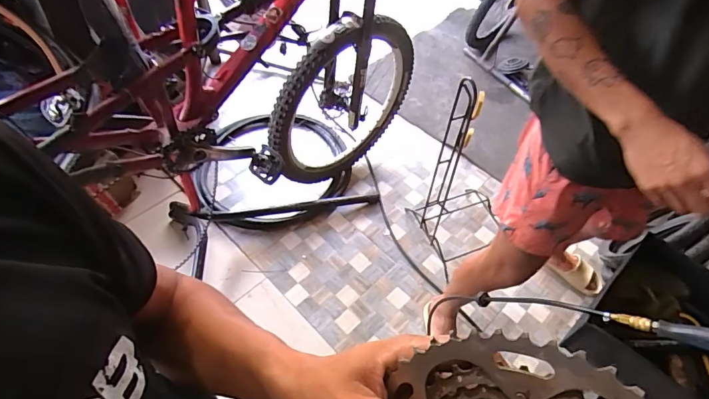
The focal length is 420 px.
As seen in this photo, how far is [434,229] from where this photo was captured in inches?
65.77

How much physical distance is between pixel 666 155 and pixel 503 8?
200.7 cm

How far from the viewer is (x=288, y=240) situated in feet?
5.516

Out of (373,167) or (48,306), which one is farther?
(373,167)

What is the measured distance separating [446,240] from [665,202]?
46.74 inches

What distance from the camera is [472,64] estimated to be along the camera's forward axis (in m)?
2.343

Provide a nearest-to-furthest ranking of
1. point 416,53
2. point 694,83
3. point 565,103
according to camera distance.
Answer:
1. point 694,83
2. point 565,103
3. point 416,53

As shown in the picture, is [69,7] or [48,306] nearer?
[48,306]

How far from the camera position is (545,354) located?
0.644 feet

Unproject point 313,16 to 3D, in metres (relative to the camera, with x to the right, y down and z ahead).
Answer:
(-0.161, -0.720, 1.658)

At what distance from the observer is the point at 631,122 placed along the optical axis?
548mm

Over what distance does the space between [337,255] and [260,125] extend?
76.3 centimetres

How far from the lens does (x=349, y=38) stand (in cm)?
129.8

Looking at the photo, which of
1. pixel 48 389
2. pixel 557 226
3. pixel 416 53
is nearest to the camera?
pixel 48 389

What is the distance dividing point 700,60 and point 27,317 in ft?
2.591

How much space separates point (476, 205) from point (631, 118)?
124.1cm

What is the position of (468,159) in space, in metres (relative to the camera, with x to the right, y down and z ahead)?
(0.548, -0.191, 1.992)

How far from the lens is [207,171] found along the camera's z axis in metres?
1.821

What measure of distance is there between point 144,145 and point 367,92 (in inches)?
50.67

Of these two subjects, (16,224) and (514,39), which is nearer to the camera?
(16,224)

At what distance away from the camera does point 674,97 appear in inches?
25.77

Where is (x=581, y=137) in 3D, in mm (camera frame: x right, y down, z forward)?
(401, -111, 729)

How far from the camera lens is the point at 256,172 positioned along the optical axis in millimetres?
1131
